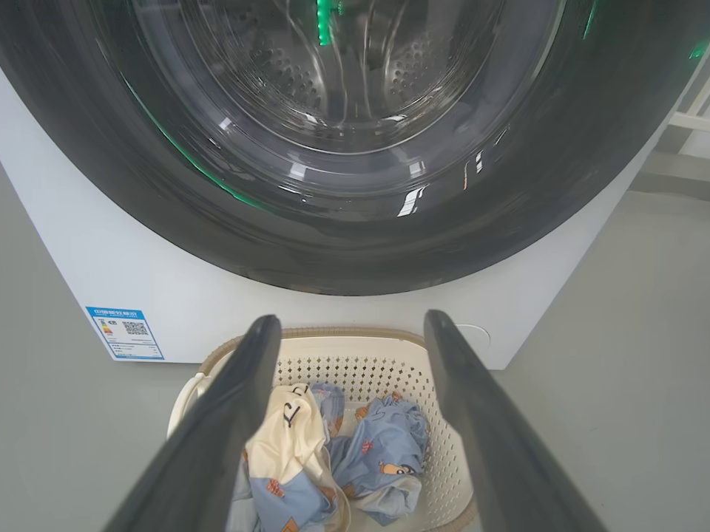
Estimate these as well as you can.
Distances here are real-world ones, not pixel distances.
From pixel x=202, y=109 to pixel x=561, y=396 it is 0.58 metres.
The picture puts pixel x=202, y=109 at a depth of 0.29 metres.
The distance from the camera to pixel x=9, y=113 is 0.27 metres.
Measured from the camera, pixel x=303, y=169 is 0.33 metres away.
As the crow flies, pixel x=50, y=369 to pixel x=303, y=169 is 0.45 metres.
